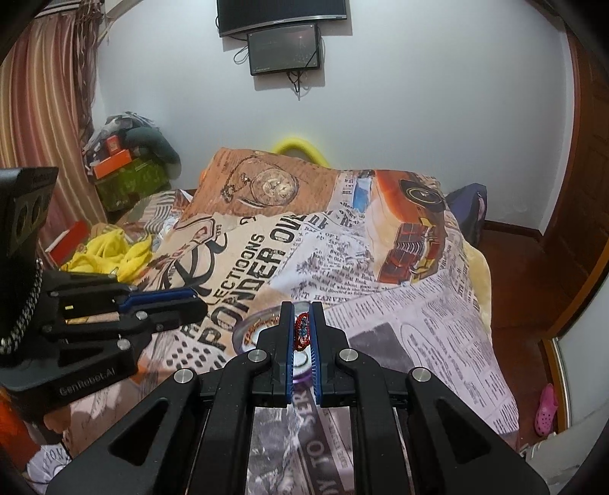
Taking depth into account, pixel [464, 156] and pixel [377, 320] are 141.7 cm apart.
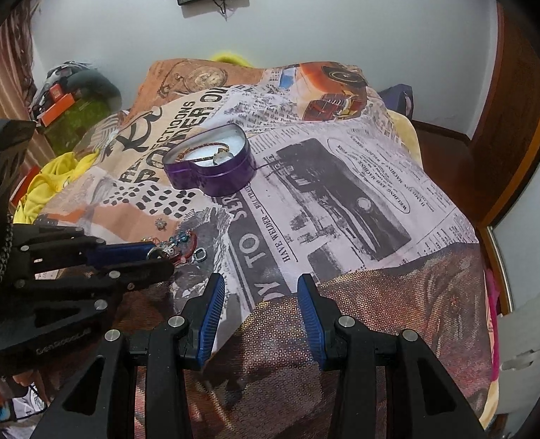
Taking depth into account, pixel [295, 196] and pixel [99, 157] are 33.4 cm apart.
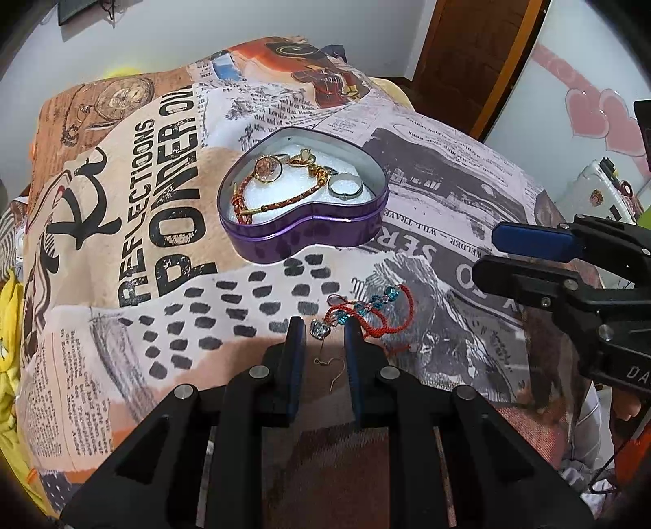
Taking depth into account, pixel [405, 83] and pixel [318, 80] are 199.7 cm apart.
